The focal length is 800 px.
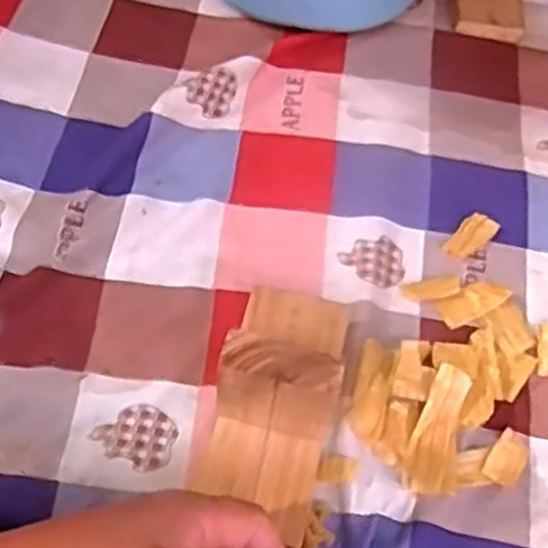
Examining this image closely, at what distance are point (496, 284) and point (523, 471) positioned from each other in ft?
0.443

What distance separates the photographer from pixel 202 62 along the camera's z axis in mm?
672

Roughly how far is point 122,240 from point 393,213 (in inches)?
7.86

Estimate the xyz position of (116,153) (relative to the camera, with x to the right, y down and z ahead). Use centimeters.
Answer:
(-12.0, -9.2, 60.5)

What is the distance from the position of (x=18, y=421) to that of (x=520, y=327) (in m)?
0.339

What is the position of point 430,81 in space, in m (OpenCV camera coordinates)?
(0.132, -0.162, 0.673)

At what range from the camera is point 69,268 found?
0.551 m

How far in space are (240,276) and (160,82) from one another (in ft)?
0.637

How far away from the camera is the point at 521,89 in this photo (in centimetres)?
67.6

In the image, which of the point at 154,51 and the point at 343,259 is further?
the point at 154,51

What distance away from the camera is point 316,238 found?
585 mm

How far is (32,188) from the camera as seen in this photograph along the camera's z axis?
592 millimetres

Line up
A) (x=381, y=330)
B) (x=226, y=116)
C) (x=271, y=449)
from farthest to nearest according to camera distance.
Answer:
1. (x=226, y=116)
2. (x=381, y=330)
3. (x=271, y=449)

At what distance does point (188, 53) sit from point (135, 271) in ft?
0.716

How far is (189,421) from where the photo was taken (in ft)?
1.660

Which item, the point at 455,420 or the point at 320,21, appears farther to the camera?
the point at 320,21

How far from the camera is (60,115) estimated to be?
0.628m

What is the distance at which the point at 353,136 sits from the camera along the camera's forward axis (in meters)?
0.636

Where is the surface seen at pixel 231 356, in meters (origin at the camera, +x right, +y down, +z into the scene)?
(-0.023, 0.044, 0.430)

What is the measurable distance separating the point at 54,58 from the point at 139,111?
0.285 ft

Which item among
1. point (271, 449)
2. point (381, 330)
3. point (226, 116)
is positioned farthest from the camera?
point (226, 116)

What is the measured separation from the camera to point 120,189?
1.939 ft
